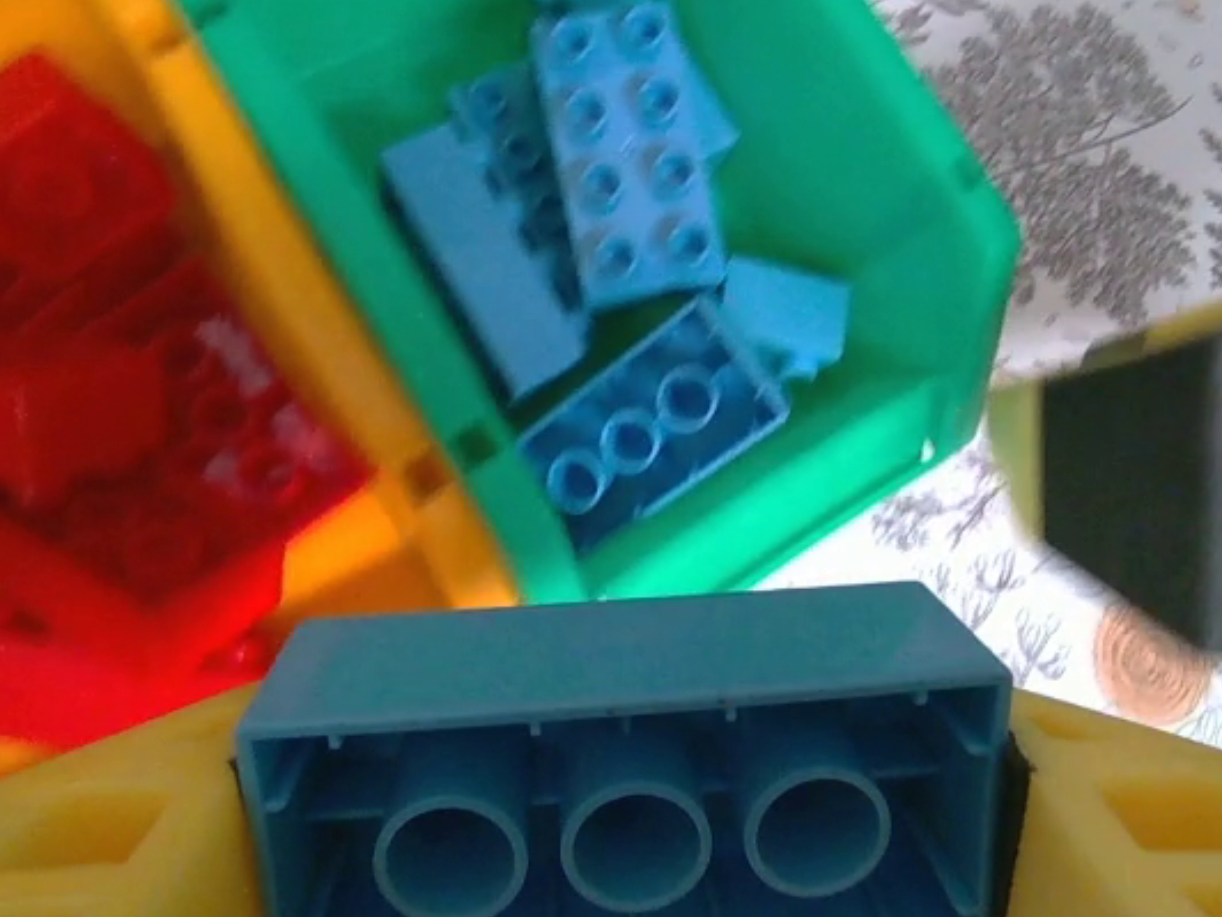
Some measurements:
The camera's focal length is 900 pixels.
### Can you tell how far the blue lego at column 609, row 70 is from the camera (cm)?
about 19.3 cm

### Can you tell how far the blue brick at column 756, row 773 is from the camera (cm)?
about 7.8 cm

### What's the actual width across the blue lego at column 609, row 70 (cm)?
about 3.1 cm

